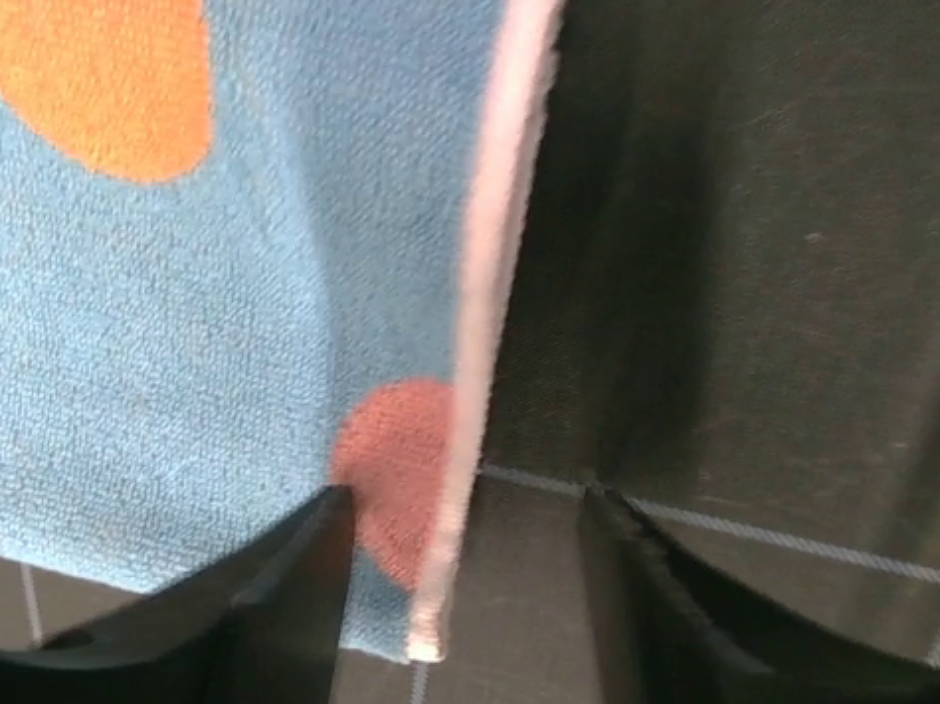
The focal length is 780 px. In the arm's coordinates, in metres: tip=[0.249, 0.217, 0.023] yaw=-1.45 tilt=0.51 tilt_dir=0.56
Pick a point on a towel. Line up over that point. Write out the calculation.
Towel: at (185, 202)
Spot straight below the gripper: (465, 512)
Gap right in the picture ≈ -0.045 m
Gap up in the picture ≈ 0.058 m
Picture right, in the arm's axes = (cos(yaw), sin(yaw)) = (cos(-1.45), sin(-1.45)) = (0.121, -0.993)
Picture up, in the arm's axes = (-sin(yaw), cos(yaw)) = (0.993, 0.121)
Move = gap right × picture right + gap up × picture up = -0.045 × (0.121, -0.993) + 0.058 × (0.993, 0.121) = (0.052, 0.052) m
Goal = tip + move = (0.249, 0.217) + (0.052, 0.052) = (0.301, 0.269) m
Distance to move = √(0.052² + 0.052²) = 0.074 m
Lined up before moving (within 0.02 m)? 0.074 ≥ 0.02, so no
